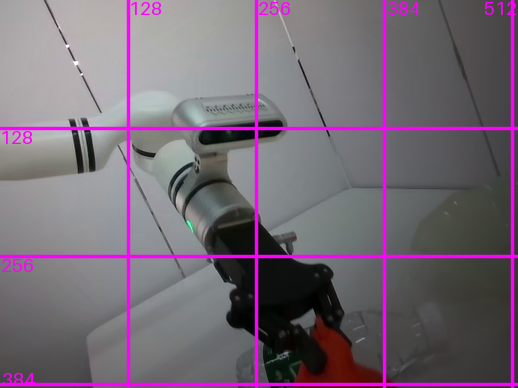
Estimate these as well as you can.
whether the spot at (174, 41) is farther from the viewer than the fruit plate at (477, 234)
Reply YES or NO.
YES
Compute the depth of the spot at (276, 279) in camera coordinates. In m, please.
Maybe 0.350 m.
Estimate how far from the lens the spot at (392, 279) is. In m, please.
The depth is 0.581 m.
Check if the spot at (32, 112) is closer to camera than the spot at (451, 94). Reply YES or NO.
NO
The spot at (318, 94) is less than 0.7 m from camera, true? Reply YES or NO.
NO
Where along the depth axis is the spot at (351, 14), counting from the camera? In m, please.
Maybe 0.810 m.
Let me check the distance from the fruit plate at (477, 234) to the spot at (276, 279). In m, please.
That's roughly 0.284 m.
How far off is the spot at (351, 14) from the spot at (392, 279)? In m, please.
Around 0.458 m.
